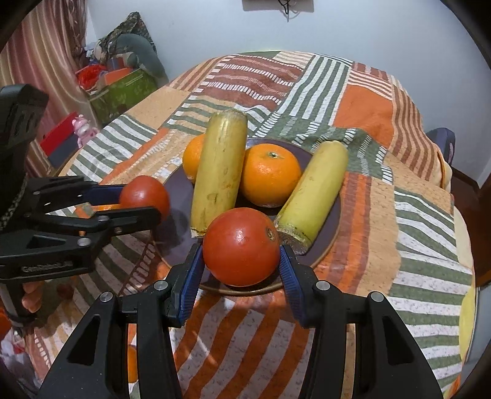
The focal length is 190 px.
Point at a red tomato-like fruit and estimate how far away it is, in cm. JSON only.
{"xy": [241, 243], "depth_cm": 10.1}
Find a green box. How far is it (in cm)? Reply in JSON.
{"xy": [125, 93], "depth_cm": 102.6}
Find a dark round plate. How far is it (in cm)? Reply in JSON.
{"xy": [172, 238], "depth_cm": 17.0}
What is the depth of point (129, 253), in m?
0.167
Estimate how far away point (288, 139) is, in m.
0.254
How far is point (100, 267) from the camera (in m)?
0.160
